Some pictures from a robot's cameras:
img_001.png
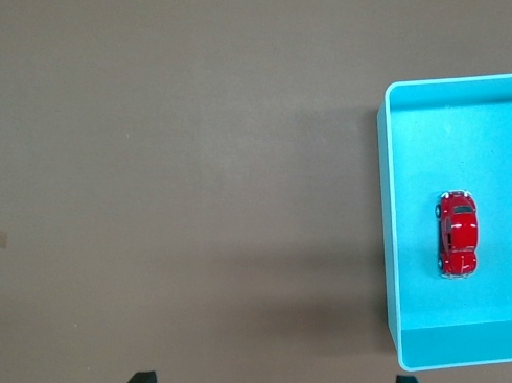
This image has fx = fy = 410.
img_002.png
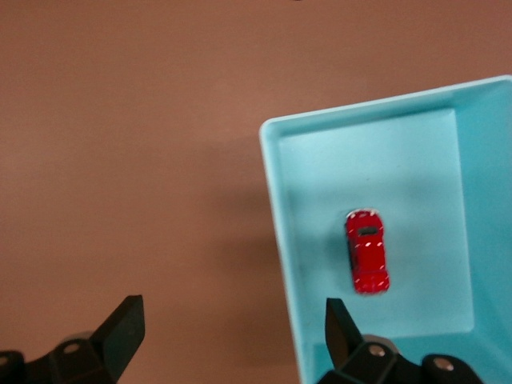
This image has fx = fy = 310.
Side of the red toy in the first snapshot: right.
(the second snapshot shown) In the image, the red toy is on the right.
